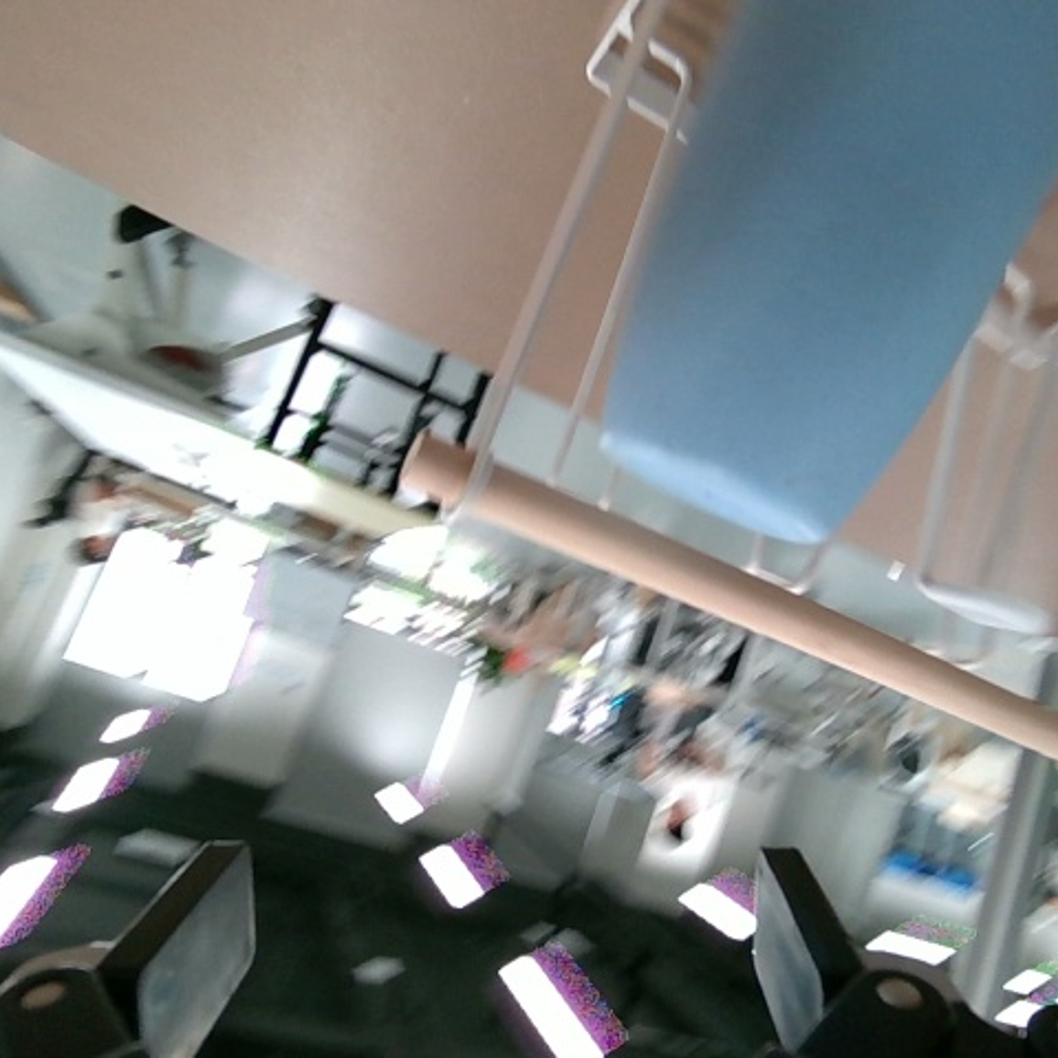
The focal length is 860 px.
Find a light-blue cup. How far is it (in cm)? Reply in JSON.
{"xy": [843, 245], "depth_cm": 15.5}
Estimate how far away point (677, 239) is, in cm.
16.9
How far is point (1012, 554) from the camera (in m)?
0.658
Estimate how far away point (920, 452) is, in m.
0.517
